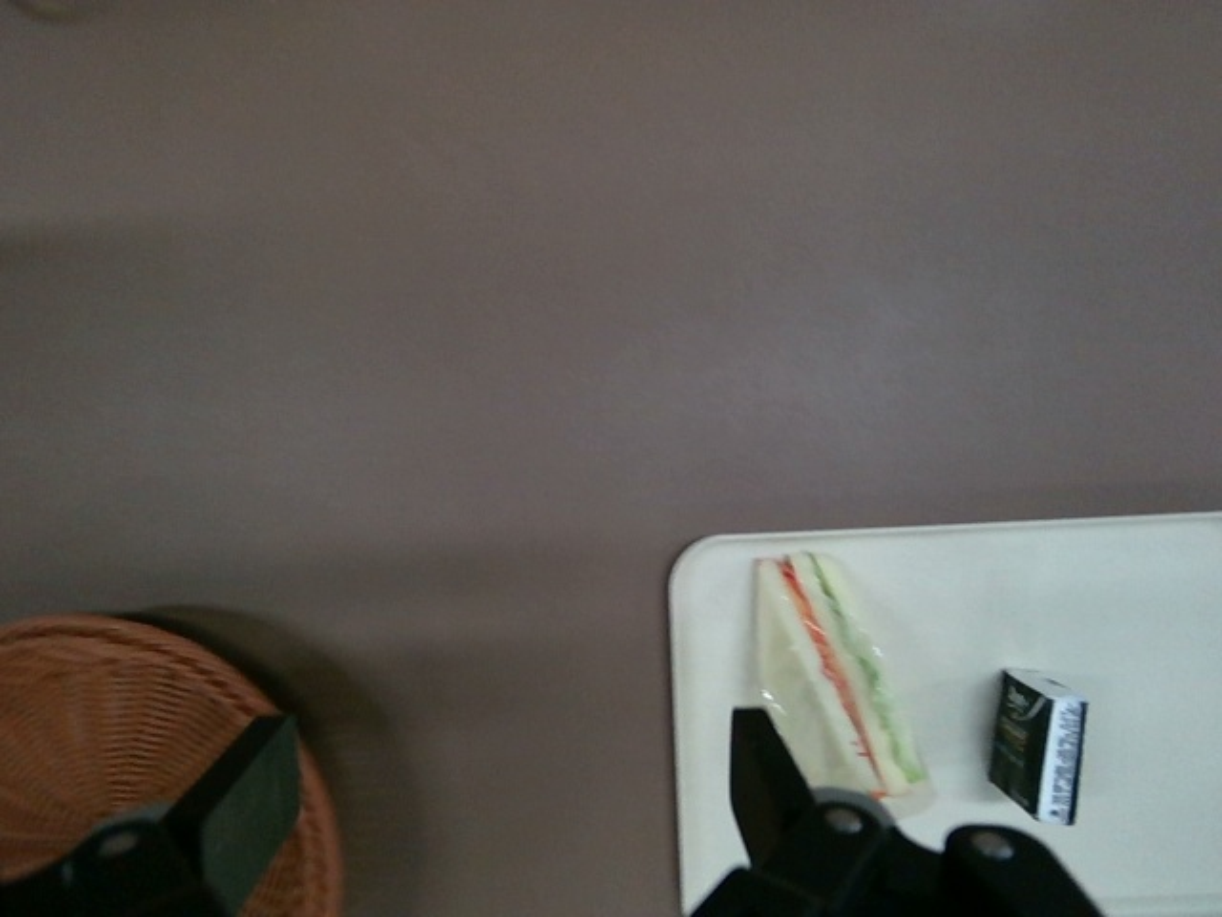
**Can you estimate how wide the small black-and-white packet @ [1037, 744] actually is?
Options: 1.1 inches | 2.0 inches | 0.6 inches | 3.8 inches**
2.0 inches

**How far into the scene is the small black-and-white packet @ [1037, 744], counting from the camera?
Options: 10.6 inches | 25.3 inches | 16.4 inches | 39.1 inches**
16.4 inches

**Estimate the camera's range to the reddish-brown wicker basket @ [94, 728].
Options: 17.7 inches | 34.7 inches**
17.7 inches

